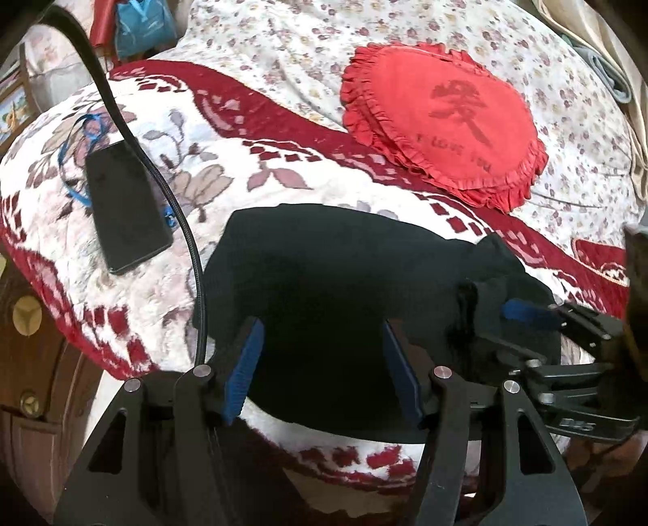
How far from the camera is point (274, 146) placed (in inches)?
13.11

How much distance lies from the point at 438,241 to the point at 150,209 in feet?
0.944

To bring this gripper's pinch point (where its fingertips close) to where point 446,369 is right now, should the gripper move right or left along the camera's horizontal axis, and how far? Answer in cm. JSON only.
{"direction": "right", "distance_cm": 4.5}

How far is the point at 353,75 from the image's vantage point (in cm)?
37.9

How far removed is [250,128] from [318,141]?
0.370 feet

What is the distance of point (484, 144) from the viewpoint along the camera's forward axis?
1.002 feet

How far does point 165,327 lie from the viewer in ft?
0.574

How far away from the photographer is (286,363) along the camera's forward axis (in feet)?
0.507

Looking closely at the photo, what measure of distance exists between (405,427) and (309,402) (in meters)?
0.074

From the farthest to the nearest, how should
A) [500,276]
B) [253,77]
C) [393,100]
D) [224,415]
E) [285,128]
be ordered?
[253,77] → [285,128] → [393,100] → [500,276] → [224,415]

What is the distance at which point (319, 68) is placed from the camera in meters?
0.404

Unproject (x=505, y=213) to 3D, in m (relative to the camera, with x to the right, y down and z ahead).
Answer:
(0.325, -0.091, 0.344)

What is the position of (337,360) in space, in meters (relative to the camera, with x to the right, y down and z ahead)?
(0.011, 0.064, 0.158)

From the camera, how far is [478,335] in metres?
0.136

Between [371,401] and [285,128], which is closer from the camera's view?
[371,401]

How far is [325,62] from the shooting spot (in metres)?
0.399

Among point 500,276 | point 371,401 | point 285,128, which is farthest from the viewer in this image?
point 285,128

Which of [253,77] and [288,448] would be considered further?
[253,77]

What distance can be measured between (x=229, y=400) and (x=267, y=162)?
29.5 cm

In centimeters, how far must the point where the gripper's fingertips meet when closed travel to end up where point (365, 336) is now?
4.9

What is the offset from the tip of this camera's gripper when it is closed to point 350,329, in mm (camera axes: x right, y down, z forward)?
(21, 10, 36)

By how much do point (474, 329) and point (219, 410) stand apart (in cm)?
18.2

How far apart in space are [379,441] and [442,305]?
4.72 inches

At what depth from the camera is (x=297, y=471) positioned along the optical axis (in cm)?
17.3

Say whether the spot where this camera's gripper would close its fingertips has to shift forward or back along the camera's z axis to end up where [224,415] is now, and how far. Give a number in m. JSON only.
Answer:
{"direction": "back", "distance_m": 0.070}

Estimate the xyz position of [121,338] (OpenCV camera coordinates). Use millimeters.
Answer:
(-186, 69, 170)

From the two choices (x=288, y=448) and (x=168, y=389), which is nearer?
(x=168, y=389)
